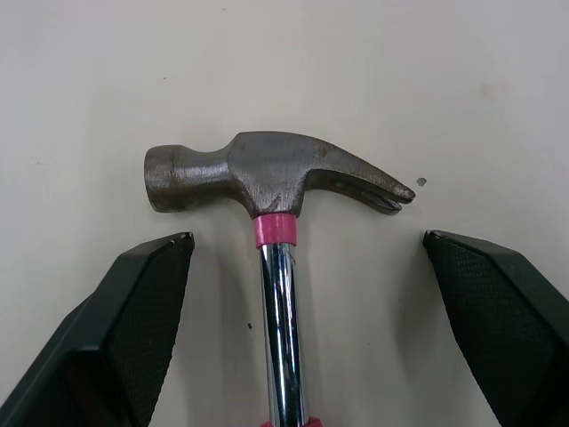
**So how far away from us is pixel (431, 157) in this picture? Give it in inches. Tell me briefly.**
The depth of pixel (431, 157) is 4.4in.

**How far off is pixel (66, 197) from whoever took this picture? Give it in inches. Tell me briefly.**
The camera is separated from pixel (66, 197) by 4.5in.

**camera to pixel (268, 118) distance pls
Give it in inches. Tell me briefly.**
From the viewpoint of this photo, pixel (268, 118) is 4.7in away.

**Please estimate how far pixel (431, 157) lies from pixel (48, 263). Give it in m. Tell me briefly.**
A straight line from pixel (431, 157) to pixel (48, 263) would be 0.126m long.

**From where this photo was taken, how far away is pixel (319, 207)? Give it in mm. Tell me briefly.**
The estimated depth of pixel (319, 207) from the camera is 111mm.

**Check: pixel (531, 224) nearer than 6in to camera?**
Yes

